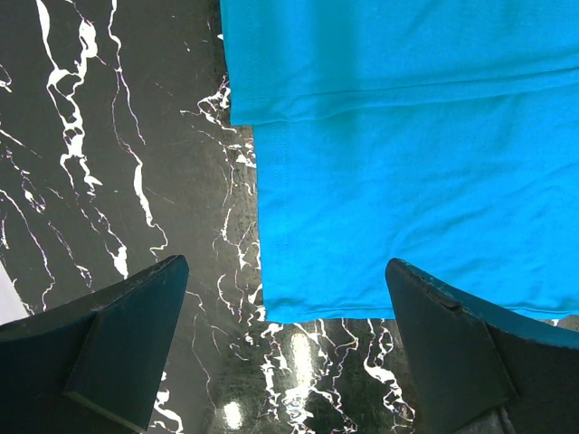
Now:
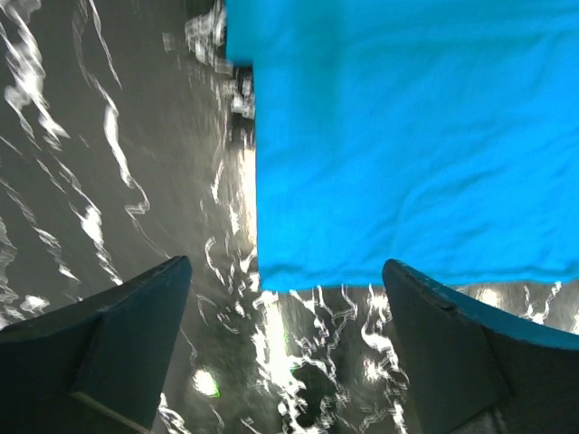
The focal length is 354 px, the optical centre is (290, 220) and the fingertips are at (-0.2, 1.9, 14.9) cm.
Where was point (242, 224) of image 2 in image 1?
[249, 262]
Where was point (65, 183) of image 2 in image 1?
[99, 225]
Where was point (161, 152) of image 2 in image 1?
[178, 200]
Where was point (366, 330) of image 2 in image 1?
[369, 362]
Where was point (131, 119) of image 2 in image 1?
[153, 172]
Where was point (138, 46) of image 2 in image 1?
[159, 111]
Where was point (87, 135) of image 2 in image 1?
[117, 184]
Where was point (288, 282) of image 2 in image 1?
[291, 314]
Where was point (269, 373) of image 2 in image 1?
[278, 402]
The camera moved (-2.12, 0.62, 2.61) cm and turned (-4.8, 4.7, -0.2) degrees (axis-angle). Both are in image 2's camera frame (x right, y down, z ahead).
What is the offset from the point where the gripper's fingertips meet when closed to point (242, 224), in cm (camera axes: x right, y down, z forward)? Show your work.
In image 1: (249, 262)
Lens distortion: small
With the camera's turn undone = (249, 262) rotated by (4.8, -4.7, 0.2) degrees = (219, 232)
Disparity in x = 219 − 242 = -23 px
Pixels from centre = 219 − 290 = -71 px
Depth = (focal length × move right − pixels from centre × move ahead) ÷ disparity = (354 × (-2.12) − (-71) × 2.61) ÷ (-23) = (-750.48 − (-185.31)) ÷ (-23) = -565.17 ÷ (-23) = 24.6 cm
Right of the camera = (x − centre x) × depth ÷ focal length = (242 − 290) × 24.6 ÷ 354 = -3.3 cm
Down from the camera = (y − centre y) × depth ÷ focal length = (224 − 220) × 24.6 ÷ 354 = 0.3 cm
Offset = (right, down, depth) − fingertips = (-3.3, 0.3, 24.6) − (-0.2, 1.9, 14.9) = (-3.1, -1.6, 9.7) cm
Between the fingers? no
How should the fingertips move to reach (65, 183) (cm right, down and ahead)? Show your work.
In image 1: (99, 225)
Lens distortion: small, but the parallax is too slight for a reliable depth
Depth by eye ≈ 23.1 cm
Right of the camera ≈ -14.9 cm
Down from the camera ≈ -2.5 cm
Offset = (right, down, depth) − fingertips = (-14.9, -2.5, 23.1) − (-0.2, 1.9, 14.9) = (-14.7, -4.4, 8.2) cm
Between the fingers? no
